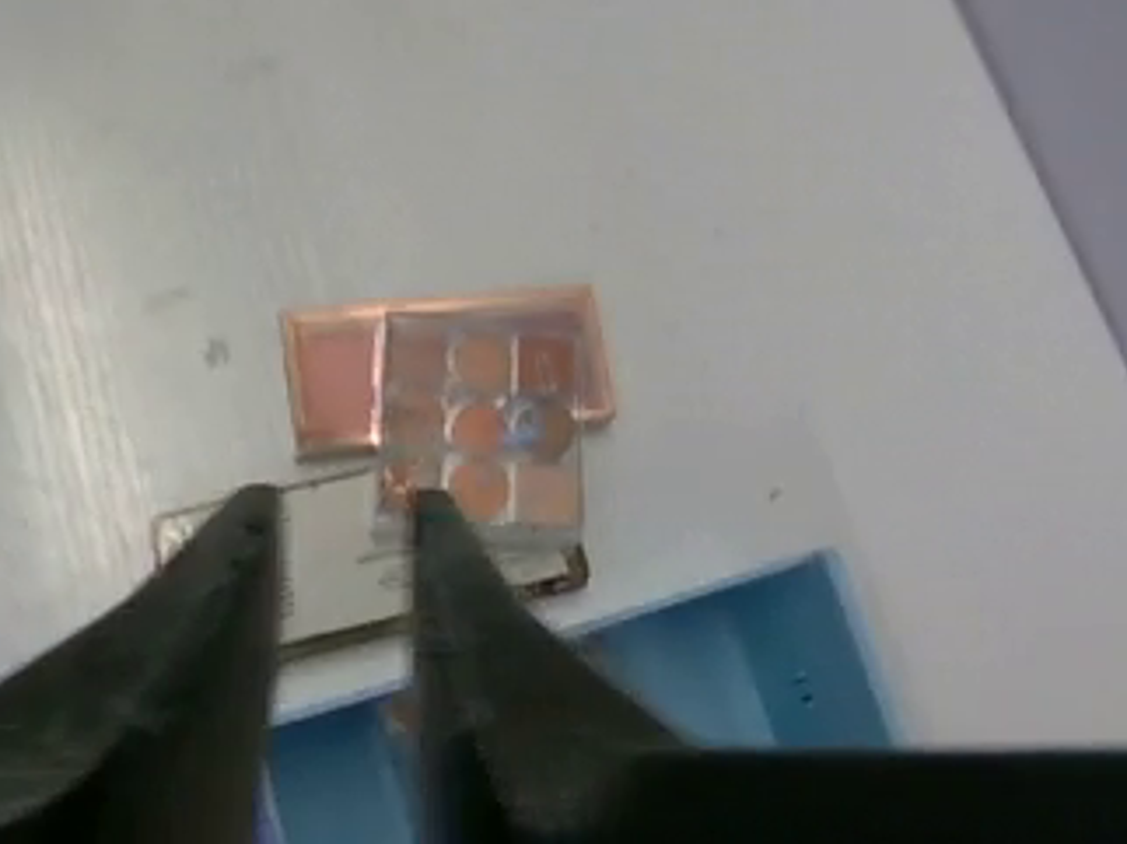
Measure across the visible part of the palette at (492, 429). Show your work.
Actual size ≈ 6.4 cm
Endpoints: (379, 429), (579, 429)
Size in pixels = 579 - 379 = 200 px
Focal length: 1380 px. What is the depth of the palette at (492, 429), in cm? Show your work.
Distance from the camera = focal length * actual size / size in pixels = 1380 * 6.4 / 200 = 44.2 cm
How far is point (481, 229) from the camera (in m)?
0.475
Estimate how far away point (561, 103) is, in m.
0.494
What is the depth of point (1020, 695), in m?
0.452
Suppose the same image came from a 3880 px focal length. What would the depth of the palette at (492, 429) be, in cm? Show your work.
Distance from the camera = focal length * actual size / size in pixels = 3880 * 6.4 / 200 = 124.2 cm
